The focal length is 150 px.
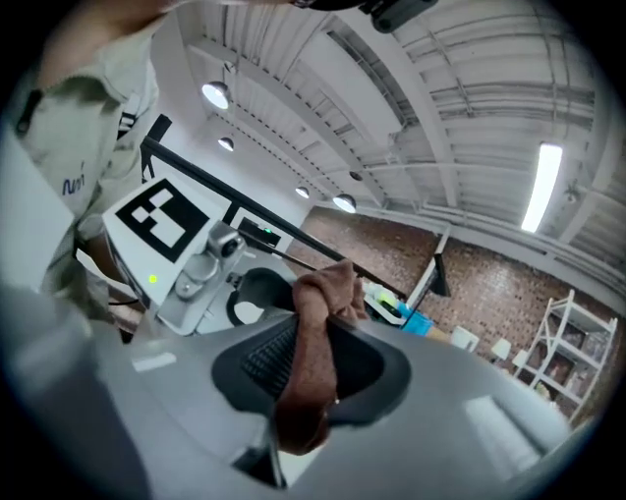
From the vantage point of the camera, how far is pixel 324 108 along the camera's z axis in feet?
6.408

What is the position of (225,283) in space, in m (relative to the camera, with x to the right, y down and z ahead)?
(-0.076, 0.030, 0.117)

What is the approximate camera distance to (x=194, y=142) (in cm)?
343.1

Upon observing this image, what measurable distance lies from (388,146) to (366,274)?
1.867m

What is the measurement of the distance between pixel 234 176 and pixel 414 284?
243.32 inches

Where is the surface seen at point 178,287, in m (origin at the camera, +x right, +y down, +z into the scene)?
(-0.091, 0.026, 0.079)

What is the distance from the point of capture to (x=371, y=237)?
3.737 meters

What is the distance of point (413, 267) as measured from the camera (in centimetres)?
261.8

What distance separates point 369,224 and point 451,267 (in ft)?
7.675

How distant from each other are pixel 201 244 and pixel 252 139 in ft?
20.254

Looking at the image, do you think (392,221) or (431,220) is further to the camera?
(392,221)

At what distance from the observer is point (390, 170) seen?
2.635 metres

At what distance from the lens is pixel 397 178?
2.722m

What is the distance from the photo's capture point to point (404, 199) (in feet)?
10.757

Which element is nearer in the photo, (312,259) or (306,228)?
(312,259)

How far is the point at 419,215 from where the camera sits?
9.192ft

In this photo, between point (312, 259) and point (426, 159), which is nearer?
point (426, 159)

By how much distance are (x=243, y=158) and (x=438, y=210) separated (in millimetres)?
5940

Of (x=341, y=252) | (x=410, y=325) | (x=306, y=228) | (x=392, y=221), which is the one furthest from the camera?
(x=306, y=228)

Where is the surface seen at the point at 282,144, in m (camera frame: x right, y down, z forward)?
(-0.917, -3.132, 3.798)

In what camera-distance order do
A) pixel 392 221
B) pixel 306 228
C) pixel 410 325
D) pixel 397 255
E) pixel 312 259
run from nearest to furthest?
pixel 410 325
pixel 397 255
pixel 392 221
pixel 312 259
pixel 306 228

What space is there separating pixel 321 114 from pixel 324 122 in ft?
0.613

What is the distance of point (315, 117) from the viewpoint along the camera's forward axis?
2201 mm
